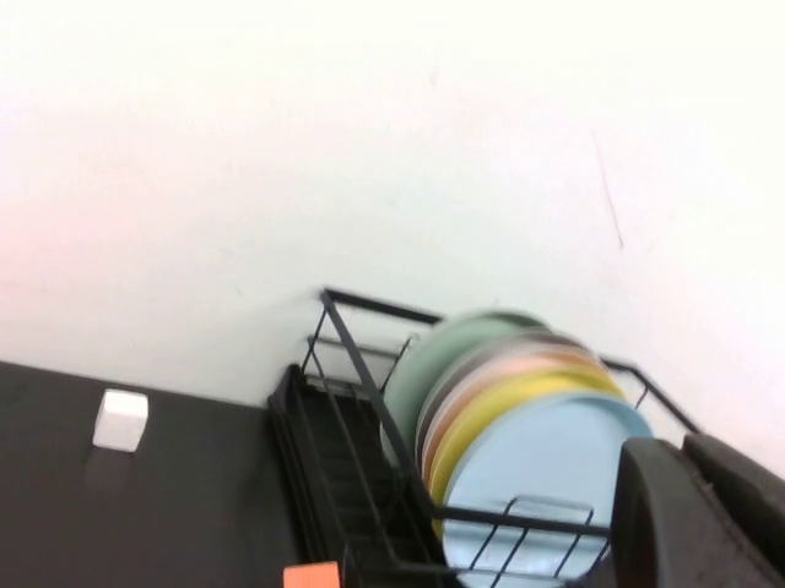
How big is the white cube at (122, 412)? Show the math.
True size ≈ 4.6 cm
Edges: (116, 448), (127, 392)
Size in the image = √((127 − 116)² + (448 − 392)²) = 57 px
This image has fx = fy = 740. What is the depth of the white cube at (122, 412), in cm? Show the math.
Distance = focal length × true size / size in the image = 740 × 4.6 / 57 = 59.7 cm
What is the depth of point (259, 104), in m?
0.638
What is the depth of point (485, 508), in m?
0.596
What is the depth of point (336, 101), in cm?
65.7
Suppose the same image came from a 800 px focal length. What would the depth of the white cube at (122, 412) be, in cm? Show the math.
Distance = focal length × true size / size in the image = 800 × 4.6 / 57 = 64.6 cm
